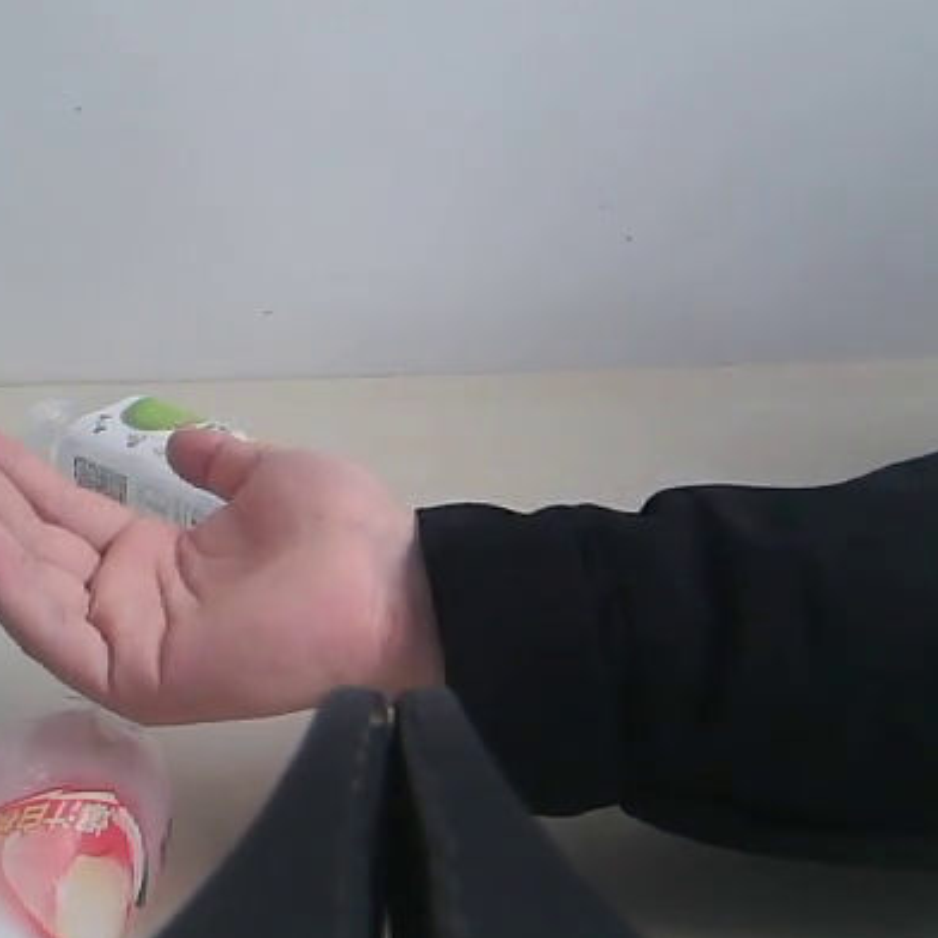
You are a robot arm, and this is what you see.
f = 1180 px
pink-white bottle pixel: (x=3, y=900)
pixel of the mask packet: No mask packet visible
